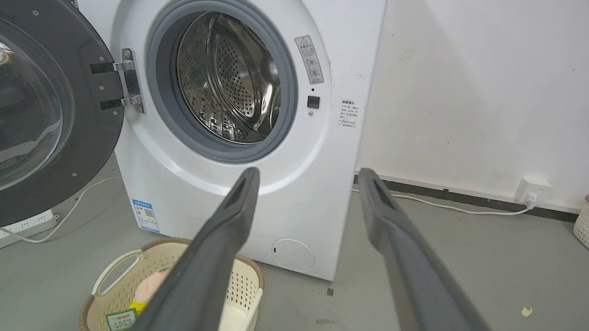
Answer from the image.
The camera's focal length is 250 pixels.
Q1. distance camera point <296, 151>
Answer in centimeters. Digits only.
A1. 50.8

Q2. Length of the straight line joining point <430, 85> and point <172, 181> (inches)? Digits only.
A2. 33.9

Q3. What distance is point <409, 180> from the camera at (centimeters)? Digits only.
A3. 100.9

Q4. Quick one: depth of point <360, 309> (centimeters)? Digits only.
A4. 60.6

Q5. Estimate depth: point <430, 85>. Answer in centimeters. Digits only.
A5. 83.4

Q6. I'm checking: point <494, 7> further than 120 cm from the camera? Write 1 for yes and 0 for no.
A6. 0

